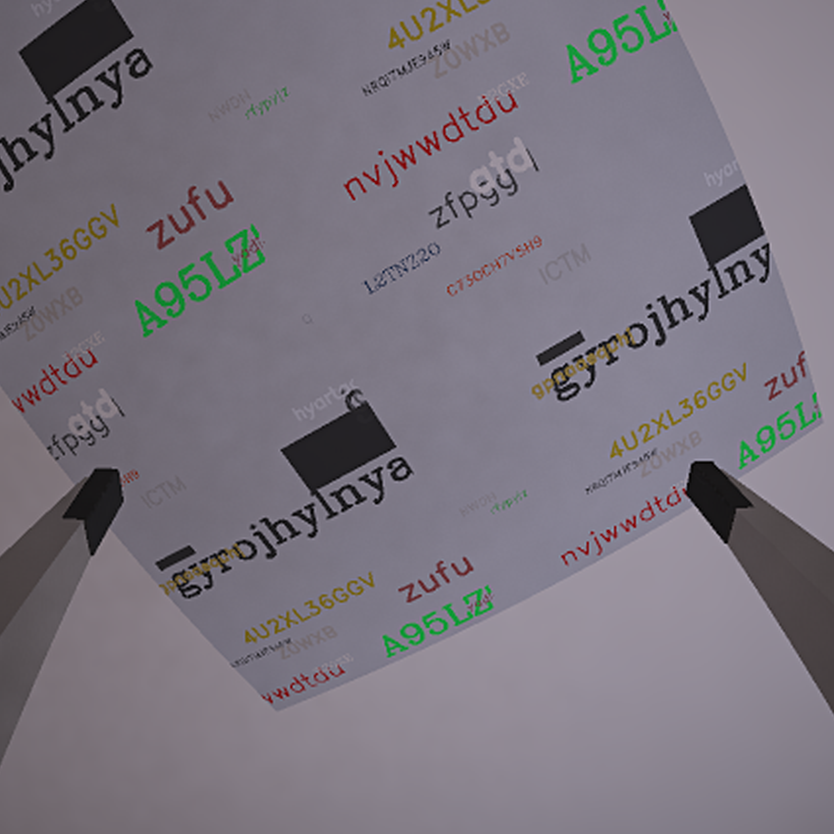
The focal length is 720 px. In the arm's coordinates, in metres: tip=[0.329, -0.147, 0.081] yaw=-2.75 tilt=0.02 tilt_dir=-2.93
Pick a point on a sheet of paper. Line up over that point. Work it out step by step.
Sheet of paper: pixel (311, 207)
Spot straight below the gripper: (391, 368)
Offset right in the image ≈ -0.020 m
Offset up in the image ≈ 0.043 m
Image right, in the arm's axes = (cos(yaw), sin(yaw)) = (cos(-2.75), sin(-2.75)) = (-0.924, -0.382)
Image up, in the arm's axes = (-sin(yaw), cos(yaw)) = (0.382, -0.924)
Move = offset right × image right + offset up × image up = -0.020 × (-0.924, -0.382) + 0.043 × (0.382, -0.924) = (0.035, -0.032) m
New position = tip + move = (0.329, -0.147) + (0.035, -0.032) = (0.364, -0.179) m
Length of the move = √(0.035² + (-0.032)²) = 0.047 m
Lined up before moving (within 0.02 m)? 0.047 ≥ 0.02, so no
